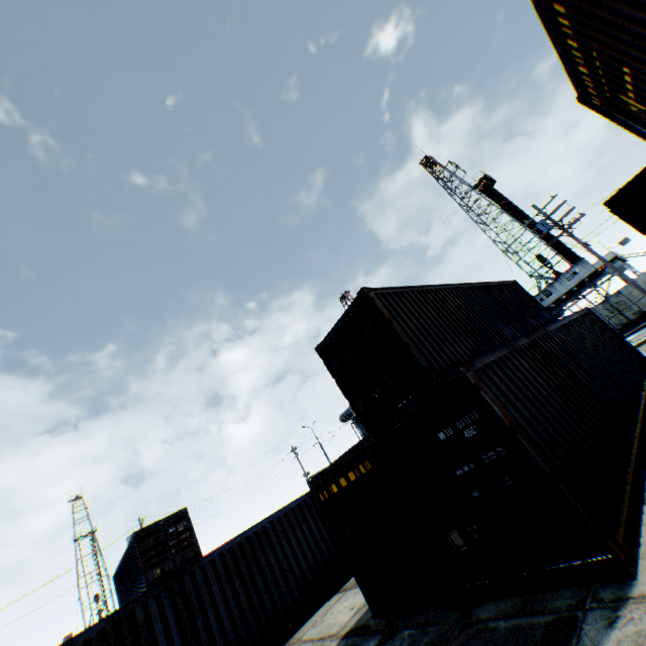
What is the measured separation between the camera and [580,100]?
6.41 m

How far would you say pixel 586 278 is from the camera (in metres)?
35.3

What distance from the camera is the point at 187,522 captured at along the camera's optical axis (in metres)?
17.2

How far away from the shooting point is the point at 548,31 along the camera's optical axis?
4645 millimetres

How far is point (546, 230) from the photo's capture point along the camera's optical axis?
63.9ft

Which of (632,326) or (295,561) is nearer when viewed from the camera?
(295,561)

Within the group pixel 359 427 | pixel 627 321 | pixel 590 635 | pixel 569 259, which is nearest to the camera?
pixel 590 635

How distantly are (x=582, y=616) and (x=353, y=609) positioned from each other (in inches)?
249

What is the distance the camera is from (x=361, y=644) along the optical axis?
244 inches

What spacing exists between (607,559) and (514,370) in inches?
111

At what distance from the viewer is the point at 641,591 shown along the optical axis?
3.46m

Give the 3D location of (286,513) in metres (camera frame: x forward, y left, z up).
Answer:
(11.30, 1.29, -6.66)

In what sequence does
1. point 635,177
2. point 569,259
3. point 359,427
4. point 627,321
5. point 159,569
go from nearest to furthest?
1. point 635,177
2. point 159,569
3. point 359,427
4. point 627,321
5. point 569,259

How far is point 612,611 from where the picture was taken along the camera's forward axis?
3.47 meters

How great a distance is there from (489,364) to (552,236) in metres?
47.1

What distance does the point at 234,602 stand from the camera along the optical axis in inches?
357

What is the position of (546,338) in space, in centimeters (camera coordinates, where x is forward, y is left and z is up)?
(805, -558, -39)

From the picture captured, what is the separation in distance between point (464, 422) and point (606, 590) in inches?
90.2

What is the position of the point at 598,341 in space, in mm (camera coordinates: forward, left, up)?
(10477, -8921, -606)

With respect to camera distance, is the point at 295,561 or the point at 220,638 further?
the point at 295,561

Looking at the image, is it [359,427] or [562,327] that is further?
[359,427]

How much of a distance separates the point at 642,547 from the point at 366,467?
404cm

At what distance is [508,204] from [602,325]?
134 feet
